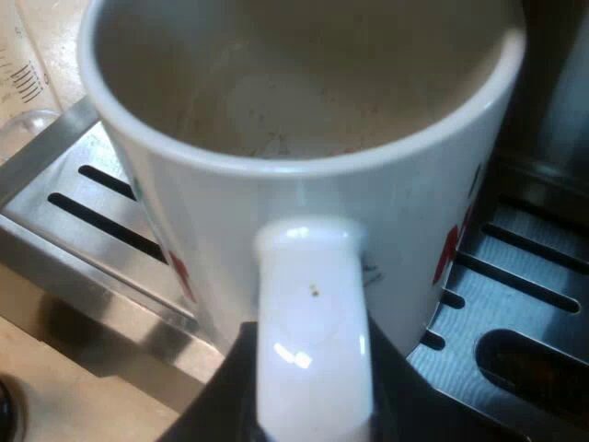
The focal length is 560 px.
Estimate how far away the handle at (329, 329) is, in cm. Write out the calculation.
Actual span ≈ 1.6 cm
Endpoints: (259, 330), (368, 329)
Span in pixels = √((368 − 259)² + (330 − 329)²) = 109 px
Depth = focal length × actual span / span in pixels = 560 × 1.6 / 109 = 8.2 cm
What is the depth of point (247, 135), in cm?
16.5
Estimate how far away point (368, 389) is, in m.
0.079
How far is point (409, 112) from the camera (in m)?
0.151
